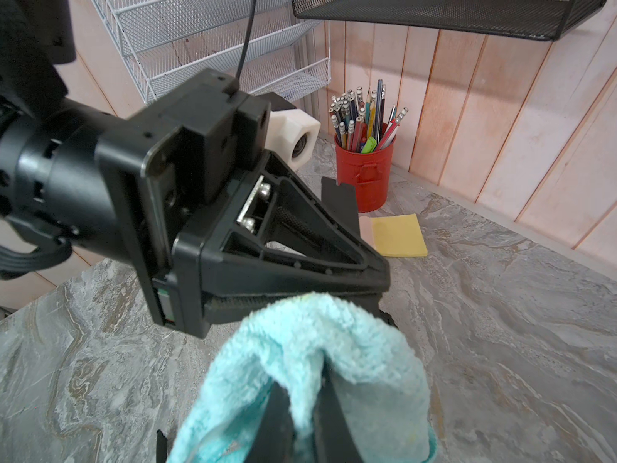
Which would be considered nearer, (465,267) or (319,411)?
(319,411)

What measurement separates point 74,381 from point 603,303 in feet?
2.224

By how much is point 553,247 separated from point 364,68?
0.439 m

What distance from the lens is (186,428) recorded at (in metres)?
0.083

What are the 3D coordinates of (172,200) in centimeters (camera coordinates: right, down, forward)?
(-4.6, -1.0, 8.5)

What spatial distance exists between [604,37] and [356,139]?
0.905 ft

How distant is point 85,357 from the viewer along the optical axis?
0.359 metres

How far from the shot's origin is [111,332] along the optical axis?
0.379m

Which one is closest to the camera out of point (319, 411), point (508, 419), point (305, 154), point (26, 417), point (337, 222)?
point (319, 411)

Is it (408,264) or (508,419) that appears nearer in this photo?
(508,419)

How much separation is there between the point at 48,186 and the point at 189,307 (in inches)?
2.54

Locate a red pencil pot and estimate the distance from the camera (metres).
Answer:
(365, 176), 0.419 metres

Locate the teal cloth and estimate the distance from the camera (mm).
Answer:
(308, 340), 76 mm

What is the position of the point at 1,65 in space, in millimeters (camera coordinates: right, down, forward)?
(-99, -50, 80)

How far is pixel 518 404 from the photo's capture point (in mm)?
271

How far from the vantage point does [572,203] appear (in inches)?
14.66

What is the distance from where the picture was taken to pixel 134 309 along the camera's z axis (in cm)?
39.9

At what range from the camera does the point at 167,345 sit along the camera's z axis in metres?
0.357

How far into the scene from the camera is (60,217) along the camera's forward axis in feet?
0.308
